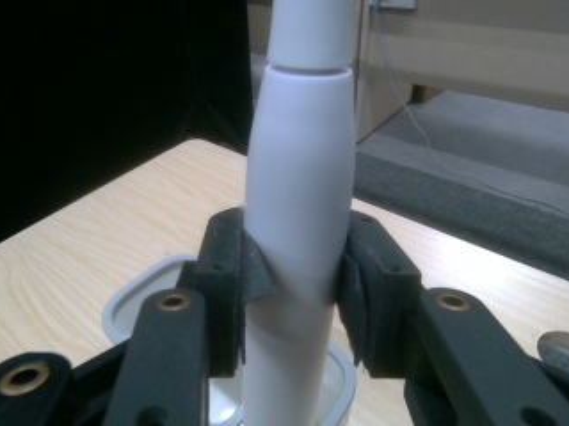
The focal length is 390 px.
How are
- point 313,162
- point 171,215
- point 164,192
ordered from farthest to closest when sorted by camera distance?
point 164,192 → point 171,215 → point 313,162

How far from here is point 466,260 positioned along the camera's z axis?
402 millimetres

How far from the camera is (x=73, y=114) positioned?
0.949 m

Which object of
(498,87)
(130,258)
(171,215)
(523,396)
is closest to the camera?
(523,396)

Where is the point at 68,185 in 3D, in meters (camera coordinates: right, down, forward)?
(-0.586, -0.075, 1.001)

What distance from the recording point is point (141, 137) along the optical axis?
117.7cm

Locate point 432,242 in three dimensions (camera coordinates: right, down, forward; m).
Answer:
(0.157, 0.031, 0.424)

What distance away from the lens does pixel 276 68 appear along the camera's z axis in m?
0.077

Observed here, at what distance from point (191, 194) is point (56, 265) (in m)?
0.181

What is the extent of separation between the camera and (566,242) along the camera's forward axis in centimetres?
135.6

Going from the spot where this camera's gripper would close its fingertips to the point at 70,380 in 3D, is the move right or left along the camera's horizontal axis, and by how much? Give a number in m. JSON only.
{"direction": "left", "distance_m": 0.032}

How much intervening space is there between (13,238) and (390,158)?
158.9 centimetres

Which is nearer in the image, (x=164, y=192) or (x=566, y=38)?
(x=164, y=192)

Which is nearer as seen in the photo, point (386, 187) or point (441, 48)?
point (441, 48)

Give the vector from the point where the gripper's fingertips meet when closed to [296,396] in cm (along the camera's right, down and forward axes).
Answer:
(0.4, 4.8, 0.1)

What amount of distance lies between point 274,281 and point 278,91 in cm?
4.2

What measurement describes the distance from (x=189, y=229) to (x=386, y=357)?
395mm

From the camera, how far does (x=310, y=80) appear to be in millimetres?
74

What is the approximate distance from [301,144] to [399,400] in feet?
0.916

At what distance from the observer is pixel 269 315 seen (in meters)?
0.095

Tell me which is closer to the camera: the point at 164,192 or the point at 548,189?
the point at 164,192

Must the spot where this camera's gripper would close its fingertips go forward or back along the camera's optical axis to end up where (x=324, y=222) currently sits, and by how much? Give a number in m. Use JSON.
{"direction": "back", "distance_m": 0.028}

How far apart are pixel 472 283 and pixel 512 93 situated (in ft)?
4.235

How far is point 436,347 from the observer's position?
0.064 metres

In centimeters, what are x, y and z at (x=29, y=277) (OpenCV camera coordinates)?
(-27.8, 7.1, 39.8)

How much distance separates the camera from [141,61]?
1076 mm

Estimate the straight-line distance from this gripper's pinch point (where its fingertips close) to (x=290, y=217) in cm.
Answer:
3.1
